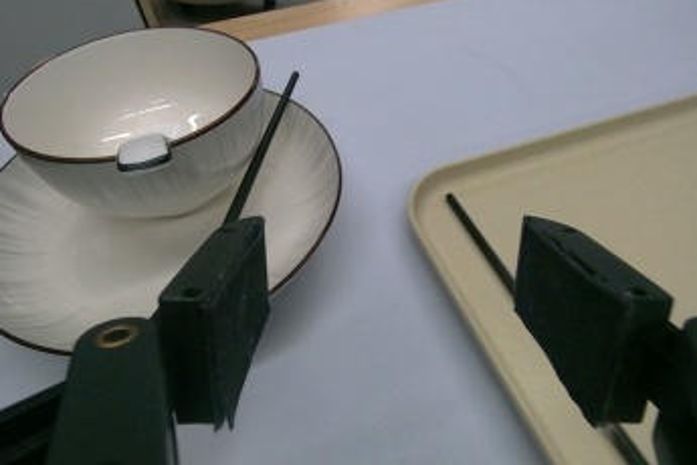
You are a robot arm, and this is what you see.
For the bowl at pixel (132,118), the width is 11 cm.
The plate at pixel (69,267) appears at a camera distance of 22 cm.
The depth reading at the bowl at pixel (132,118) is 25 cm.
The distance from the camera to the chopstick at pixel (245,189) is 21 cm.
